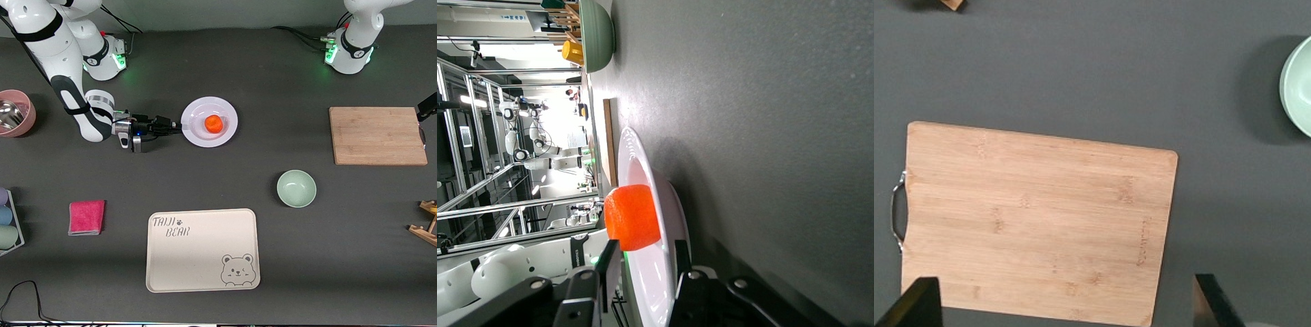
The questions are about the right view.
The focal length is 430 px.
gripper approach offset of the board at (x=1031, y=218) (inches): 14.7
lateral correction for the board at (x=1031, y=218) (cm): left 7.1
